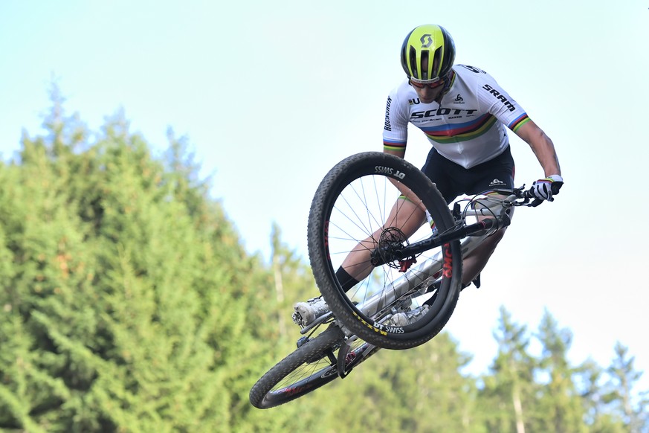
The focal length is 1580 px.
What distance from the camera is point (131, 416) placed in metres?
55.5

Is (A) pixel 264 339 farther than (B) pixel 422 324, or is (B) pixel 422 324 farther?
(A) pixel 264 339

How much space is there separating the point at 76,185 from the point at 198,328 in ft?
47.0

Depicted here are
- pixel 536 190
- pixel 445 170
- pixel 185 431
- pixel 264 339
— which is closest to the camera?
pixel 536 190

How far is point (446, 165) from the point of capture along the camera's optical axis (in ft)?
44.8

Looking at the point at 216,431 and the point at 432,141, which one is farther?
the point at 216,431

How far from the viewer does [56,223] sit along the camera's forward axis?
6209 centimetres

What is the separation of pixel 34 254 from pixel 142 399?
857 centimetres

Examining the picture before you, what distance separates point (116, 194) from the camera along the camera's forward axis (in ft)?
220

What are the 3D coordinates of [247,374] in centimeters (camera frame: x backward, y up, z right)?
(-6469, -645, -316)

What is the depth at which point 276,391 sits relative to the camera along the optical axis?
13.2m

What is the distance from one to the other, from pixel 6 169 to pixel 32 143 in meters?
12.5

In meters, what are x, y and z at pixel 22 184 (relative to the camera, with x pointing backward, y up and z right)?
(-69.69, 1.39, -13.27)

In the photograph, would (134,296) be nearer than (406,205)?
No

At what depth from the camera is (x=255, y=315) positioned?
7681 centimetres

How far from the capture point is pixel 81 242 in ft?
211

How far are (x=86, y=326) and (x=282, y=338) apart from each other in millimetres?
13731

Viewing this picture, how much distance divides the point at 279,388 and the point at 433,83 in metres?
3.09

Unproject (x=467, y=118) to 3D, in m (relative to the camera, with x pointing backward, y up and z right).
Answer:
(-12.59, 0.78, 1.13)

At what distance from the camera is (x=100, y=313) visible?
2328 inches

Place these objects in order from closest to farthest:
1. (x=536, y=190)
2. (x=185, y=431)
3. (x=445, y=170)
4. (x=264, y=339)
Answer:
(x=536, y=190), (x=445, y=170), (x=185, y=431), (x=264, y=339)

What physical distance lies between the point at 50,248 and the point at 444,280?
163ft

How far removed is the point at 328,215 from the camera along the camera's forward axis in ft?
35.3
